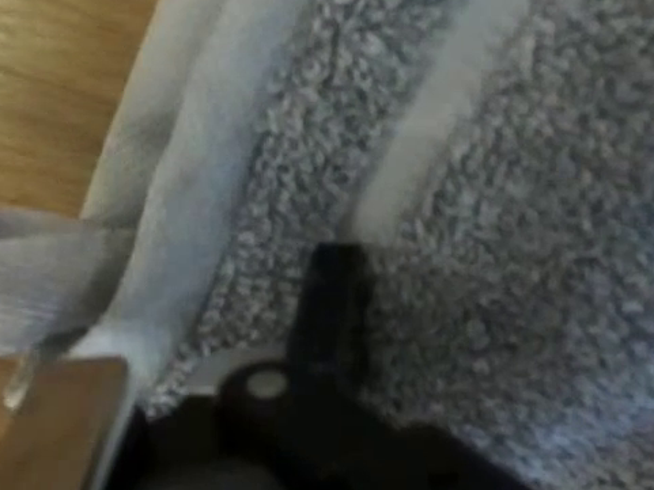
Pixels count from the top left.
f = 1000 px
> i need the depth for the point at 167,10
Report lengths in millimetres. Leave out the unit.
157
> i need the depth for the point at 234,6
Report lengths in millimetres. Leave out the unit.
150
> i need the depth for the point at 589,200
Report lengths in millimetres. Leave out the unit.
147
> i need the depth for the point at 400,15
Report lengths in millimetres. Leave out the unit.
145
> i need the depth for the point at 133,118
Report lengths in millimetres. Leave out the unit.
163
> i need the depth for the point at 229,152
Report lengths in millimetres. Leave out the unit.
157
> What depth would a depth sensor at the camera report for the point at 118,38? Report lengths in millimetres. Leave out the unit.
166
